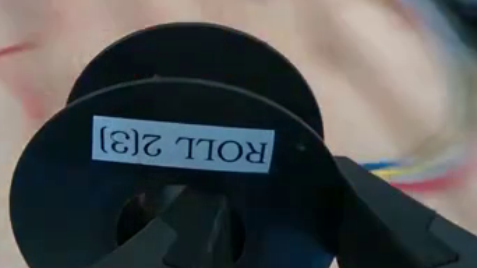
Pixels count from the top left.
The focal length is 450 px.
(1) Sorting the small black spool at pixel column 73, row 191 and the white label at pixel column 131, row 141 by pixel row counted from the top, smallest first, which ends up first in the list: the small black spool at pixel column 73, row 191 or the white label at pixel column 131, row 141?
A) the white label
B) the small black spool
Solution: A)
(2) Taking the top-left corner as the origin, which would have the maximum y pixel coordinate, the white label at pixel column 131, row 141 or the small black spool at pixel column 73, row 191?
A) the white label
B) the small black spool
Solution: B)
